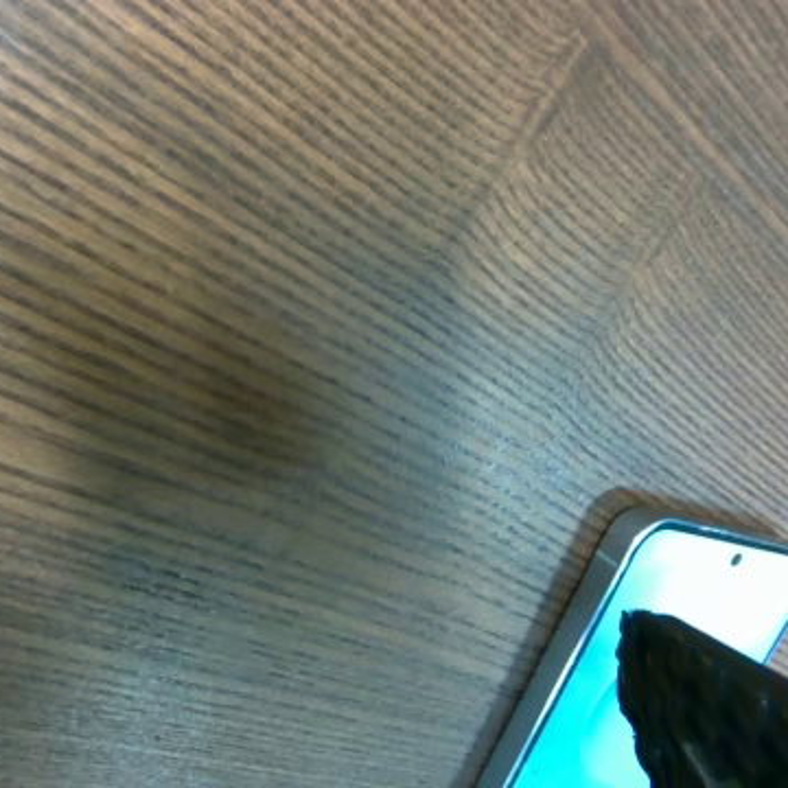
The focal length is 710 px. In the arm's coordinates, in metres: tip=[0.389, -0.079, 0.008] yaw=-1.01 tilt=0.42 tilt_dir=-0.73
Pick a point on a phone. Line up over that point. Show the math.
Phone: at (701, 572)
Going straight down, the gripper lands at: (242, 565)
Error right in the picture: about 0.102 m
Error up in the picture: about -0.022 m
Picture right, in the arm's axes = (cos(yaw), sin(yaw)) = (cos(-1.01), sin(-1.01)) = (0.532, -0.847)
Picture up, in the arm's axes = (-sin(yaw), cos(yaw)) = (0.847, 0.532)
Move = error right * picture right + error up * picture up = 0.102 * (0.532, -0.847) + (-0.022) * (0.847, 0.532) = (0.036, -0.098) m
New position = tip + move = (0.389, -0.079) + (0.036, -0.098) = (0.425, -0.177) m
Distance to move = sqrt(0.036^2 + (-0.098)^2) = 0.104 m
Already lined up (within 0.02 m)? 0.104 >= 0.02, so no
